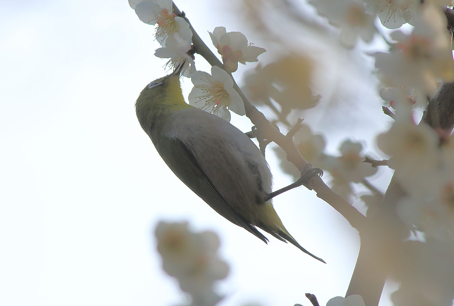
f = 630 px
Prompt: I want to know how far the bird located at (211, 159) is from the camera. Tell me briefly.
Response: Close to 0.180 m.

Prompt: The bird located at (211, 159) to the spot at pixel (165, 232), how far? Tell me briefly.
Response: Estimated: 0.036 m.

Prompt: which one is more distant the spot at pixel (165, 232) or the spot at pixel (436, 249)
Tell me briefly.
Response: The spot at pixel (165, 232) lies farther out.

